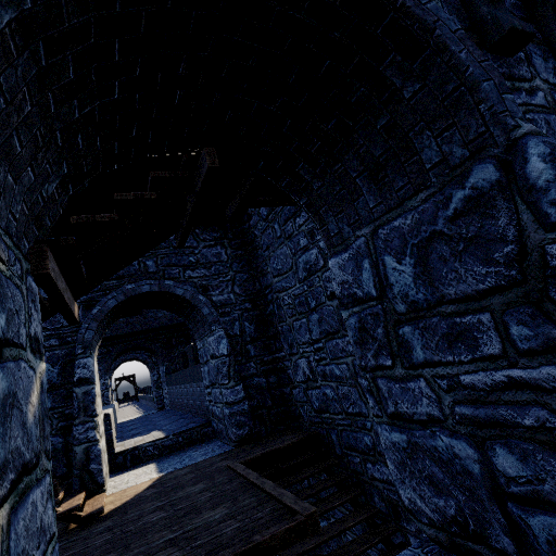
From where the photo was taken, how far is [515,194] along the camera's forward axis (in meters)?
2.13

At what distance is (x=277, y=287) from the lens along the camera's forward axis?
8934mm

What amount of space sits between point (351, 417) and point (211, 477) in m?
2.87

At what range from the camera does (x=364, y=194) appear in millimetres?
3241

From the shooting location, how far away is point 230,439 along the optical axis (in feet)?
28.7

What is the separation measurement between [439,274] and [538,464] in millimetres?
1318

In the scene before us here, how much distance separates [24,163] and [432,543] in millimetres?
4376

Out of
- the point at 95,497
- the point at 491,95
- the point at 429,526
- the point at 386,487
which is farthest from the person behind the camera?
the point at 95,497

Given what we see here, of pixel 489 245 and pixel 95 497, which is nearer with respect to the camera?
pixel 489 245

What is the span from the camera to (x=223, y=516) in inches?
192

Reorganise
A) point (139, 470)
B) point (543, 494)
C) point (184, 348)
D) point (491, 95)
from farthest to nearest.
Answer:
point (184, 348)
point (139, 470)
point (543, 494)
point (491, 95)

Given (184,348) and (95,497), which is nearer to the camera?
(95,497)

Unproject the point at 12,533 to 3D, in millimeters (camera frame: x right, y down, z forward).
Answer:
(-1139, 1089, 1528)

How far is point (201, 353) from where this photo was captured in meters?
10.4

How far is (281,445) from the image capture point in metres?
7.46

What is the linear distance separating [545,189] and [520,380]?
1195 millimetres

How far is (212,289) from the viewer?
9.50 metres

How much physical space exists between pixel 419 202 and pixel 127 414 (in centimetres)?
3603

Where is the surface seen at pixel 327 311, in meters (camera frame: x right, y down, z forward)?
(0.98, 0.64, 7.07)

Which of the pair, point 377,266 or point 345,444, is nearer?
point 377,266

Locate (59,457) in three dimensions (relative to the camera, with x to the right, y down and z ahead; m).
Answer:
(-4.48, 3.65, 7.22)

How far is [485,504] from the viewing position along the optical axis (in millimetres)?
2687

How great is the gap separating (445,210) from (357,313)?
56.9 inches
